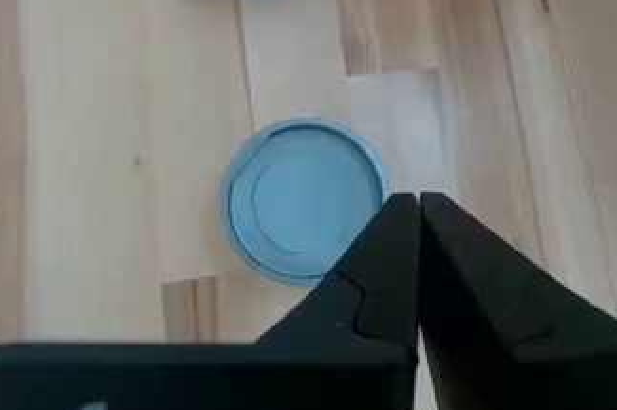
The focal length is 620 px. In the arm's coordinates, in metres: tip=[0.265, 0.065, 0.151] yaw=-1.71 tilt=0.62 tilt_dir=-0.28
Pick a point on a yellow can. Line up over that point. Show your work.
Yellow can: at (304, 198)
Where the gripper would land: (348, 255)
Gap right in the image ≈ -0.020 m
Gap up in the image ≈ 0.021 m
Image right, in the arm's axes = (cos(yaw), sin(yaw)) = (cos(-1.71), sin(-1.71)) = (-0.139, -0.990)
Image up, in the arm's axes = (-sin(yaw), cos(yaw)) = (0.990, -0.139)
Move = gap right * image right + gap up * image up = -0.020 * (-0.139, -0.990) + 0.021 * (0.990, -0.139) = (0.024, 0.017) m
Target = tip + move = (0.265, 0.065) + (0.024, 0.017) = (0.289, 0.082) m
Length of the move = sqrt(0.024^2 + 0.017^2) = 0.029 m
Lined up to begin with (within 0.02 m)? 0.029 >= 0.02, so no
